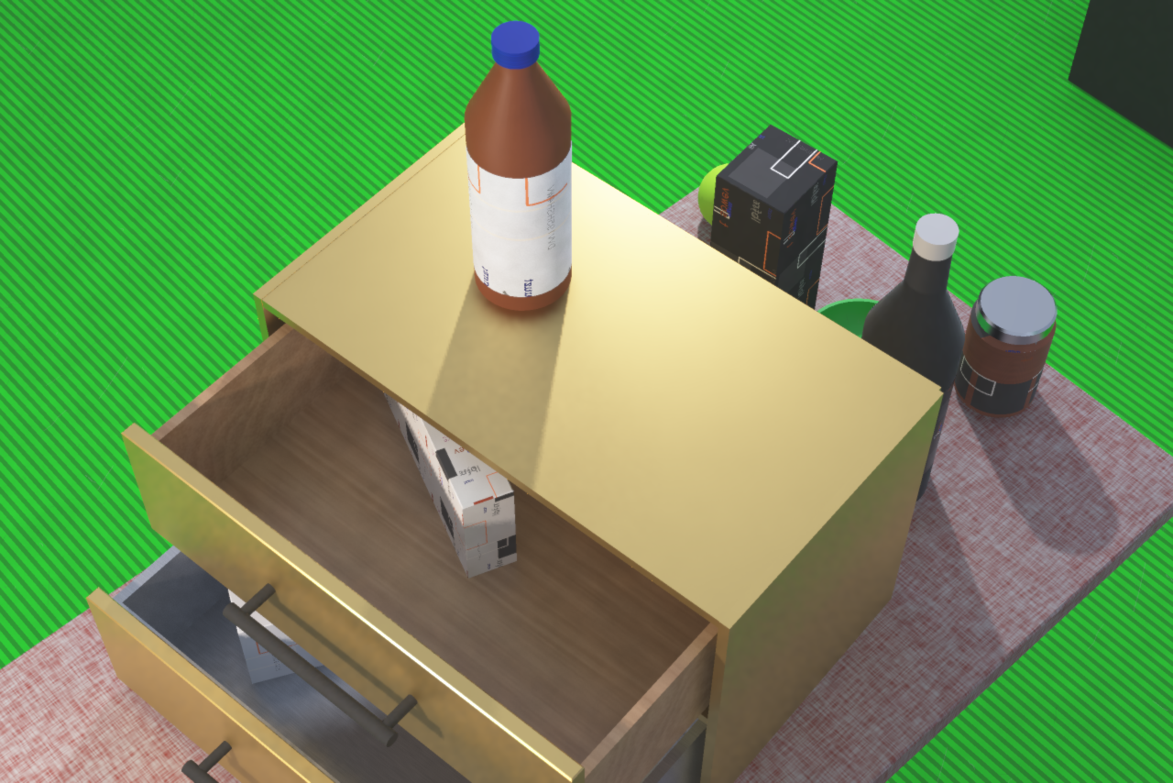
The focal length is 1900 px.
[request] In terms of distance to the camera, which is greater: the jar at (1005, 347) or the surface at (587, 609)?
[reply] That would be the jar at (1005, 347).
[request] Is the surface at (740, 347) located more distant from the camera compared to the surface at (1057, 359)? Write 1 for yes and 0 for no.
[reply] 0
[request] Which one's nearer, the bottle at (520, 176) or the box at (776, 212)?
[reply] The bottle is nearer.
